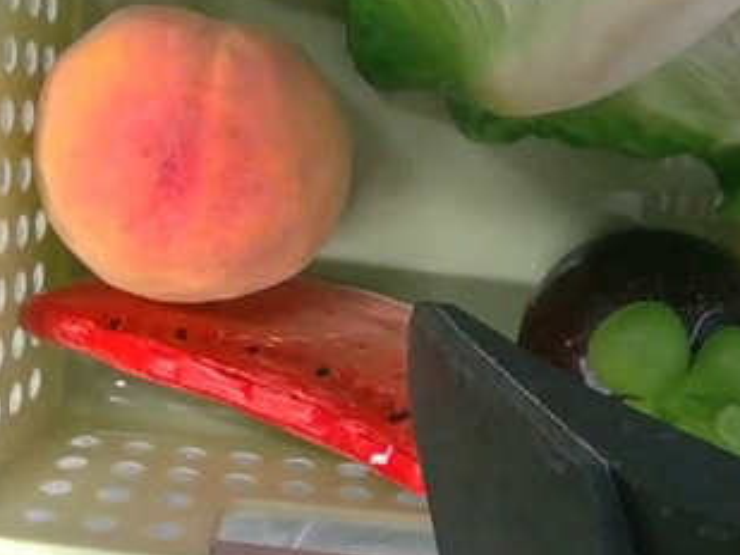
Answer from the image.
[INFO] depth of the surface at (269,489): 26.8 cm.
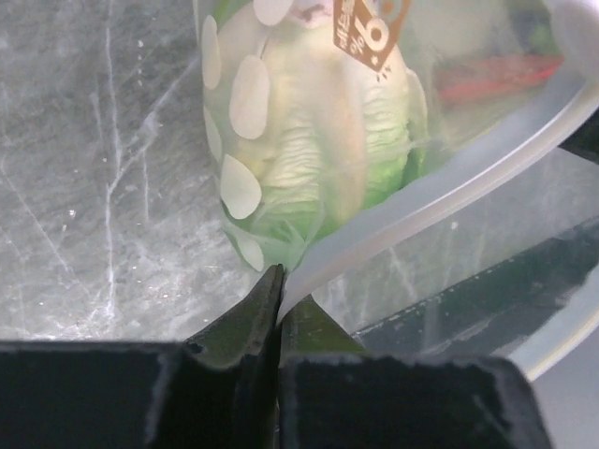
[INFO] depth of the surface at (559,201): 53.0 cm.
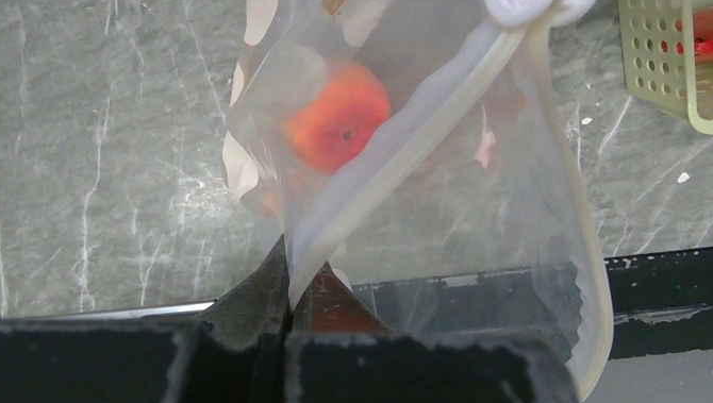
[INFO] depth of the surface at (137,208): 39.5 cm.
